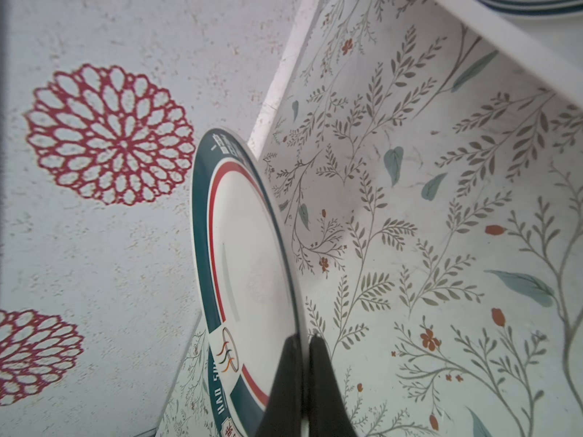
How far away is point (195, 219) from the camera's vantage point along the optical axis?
0.720 ft

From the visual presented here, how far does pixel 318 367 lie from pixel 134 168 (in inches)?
14.52

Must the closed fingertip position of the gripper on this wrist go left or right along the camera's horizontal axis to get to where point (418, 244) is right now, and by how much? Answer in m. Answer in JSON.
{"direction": "right", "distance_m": 0.095}

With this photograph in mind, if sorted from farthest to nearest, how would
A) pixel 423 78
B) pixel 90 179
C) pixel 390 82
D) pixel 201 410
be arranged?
pixel 201 410, pixel 90 179, pixel 390 82, pixel 423 78

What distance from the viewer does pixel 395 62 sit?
222 mm

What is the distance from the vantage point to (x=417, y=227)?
0.626 ft

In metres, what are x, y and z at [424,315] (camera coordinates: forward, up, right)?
(0.181, -0.069, 0.102)

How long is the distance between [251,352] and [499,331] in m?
0.16

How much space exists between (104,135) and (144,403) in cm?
62.0

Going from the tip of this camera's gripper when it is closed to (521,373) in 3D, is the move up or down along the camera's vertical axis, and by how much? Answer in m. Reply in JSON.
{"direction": "down", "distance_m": 0.036}

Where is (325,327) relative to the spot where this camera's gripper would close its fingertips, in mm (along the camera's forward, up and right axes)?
(157, -56, 30)

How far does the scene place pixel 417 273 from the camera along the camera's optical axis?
0.619 feet

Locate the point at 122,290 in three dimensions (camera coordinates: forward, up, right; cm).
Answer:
(43.9, -11.5, -28.7)

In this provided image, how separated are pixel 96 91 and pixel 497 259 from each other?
16.22 inches

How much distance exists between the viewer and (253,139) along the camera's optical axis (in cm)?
40.5

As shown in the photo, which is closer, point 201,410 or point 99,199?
point 99,199

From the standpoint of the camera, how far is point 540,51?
90 mm

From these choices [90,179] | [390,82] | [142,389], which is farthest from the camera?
[142,389]

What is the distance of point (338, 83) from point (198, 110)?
199 millimetres

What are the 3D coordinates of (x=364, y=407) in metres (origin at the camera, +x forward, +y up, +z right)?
(0.213, -0.154, 0.065)

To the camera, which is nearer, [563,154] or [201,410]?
[563,154]

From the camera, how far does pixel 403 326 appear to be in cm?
19.2

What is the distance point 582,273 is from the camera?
123 mm

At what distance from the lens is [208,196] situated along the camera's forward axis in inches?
7.73

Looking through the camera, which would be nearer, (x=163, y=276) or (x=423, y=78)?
(x=423, y=78)

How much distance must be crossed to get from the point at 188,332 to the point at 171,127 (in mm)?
427

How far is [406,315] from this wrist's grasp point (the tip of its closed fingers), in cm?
13.1
